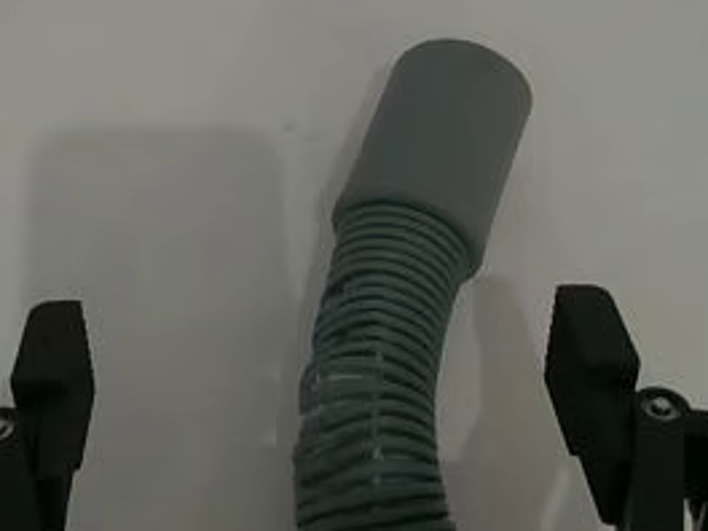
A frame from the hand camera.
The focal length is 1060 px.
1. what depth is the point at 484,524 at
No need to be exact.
It's roughly 17 centimetres from the lens.
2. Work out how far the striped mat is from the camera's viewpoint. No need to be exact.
I don't see a striped mat.
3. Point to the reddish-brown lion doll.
I'd need a view that shows the reddish-brown lion doll, and this one doesn't.
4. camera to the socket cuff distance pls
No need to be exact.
Looks like 17 centimetres.
